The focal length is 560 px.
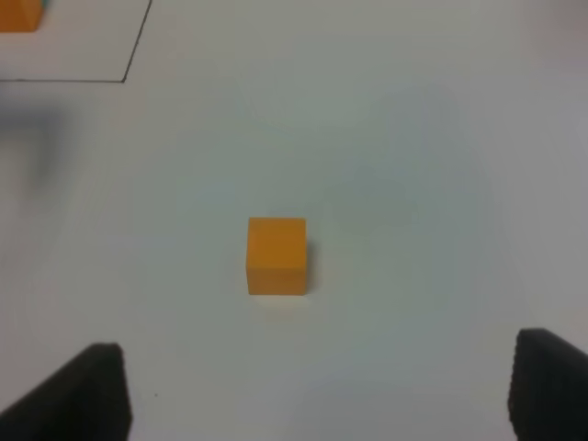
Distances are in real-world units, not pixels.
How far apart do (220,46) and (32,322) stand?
12.50 inches

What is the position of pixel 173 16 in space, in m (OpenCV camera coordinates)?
(-0.127, -0.212, 0.584)

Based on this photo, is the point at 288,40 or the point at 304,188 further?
the point at 288,40

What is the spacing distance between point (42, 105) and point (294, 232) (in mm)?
273

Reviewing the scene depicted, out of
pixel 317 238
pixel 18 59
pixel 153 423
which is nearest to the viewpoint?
pixel 153 423

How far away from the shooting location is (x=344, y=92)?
1.700 feet

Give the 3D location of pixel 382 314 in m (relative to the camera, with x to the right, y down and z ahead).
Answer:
(0.059, 0.063, 0.380)

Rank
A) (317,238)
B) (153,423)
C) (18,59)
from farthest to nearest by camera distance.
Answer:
(18,59)
(317,238)
(153,423)

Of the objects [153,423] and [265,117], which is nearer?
[153,423]

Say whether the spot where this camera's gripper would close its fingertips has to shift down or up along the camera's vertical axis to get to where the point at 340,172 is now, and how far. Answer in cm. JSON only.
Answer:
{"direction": "up", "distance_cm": 7.0}

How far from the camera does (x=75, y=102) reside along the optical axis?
19.72 inches

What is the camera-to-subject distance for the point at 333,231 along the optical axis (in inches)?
16.61

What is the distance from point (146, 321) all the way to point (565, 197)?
331 millimetres

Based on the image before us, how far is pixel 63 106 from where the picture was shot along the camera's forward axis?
498 mm

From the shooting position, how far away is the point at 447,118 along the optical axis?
0.50 meters

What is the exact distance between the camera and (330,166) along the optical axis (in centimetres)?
46.2

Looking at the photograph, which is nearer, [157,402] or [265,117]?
[157,402]

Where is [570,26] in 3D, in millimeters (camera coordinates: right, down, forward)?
(286, -204, 589)

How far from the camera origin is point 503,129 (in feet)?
1.61

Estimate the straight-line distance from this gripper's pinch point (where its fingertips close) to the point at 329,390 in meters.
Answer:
0.24

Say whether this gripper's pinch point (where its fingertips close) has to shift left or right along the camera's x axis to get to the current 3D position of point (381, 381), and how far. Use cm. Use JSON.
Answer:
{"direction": "right", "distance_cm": 5.1}

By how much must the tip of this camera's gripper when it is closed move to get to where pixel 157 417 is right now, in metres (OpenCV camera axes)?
(-0.085, 0.087, 0.216)

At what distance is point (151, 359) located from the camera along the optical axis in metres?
0.36

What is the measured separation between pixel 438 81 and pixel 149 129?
27.0 cm

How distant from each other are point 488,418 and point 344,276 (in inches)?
5.04

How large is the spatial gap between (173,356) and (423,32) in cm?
41.0

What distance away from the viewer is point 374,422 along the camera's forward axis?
33.7cm
